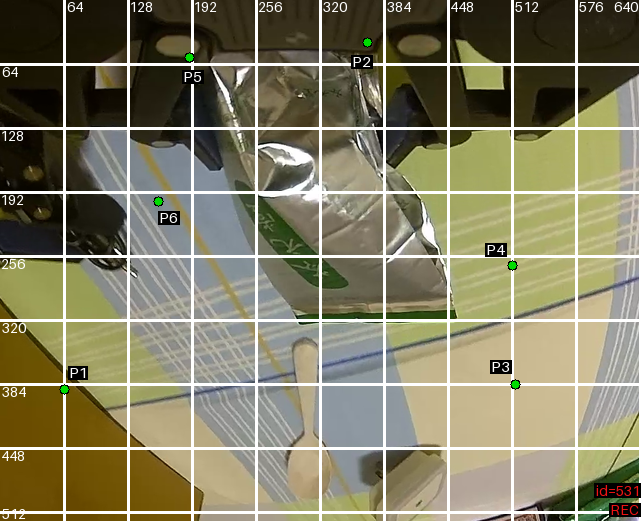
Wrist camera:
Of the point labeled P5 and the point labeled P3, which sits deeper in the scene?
My answer is the point labeled P3.
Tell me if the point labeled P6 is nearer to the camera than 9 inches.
yep
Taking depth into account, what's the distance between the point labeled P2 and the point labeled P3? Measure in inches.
Around 10.2 inches.
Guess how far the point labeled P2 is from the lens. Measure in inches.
It's about 2.4 inches away.
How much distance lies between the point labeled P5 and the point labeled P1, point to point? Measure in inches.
The distance is about 11.1 inches.
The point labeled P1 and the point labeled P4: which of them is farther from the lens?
Looks like the point labeled P1.
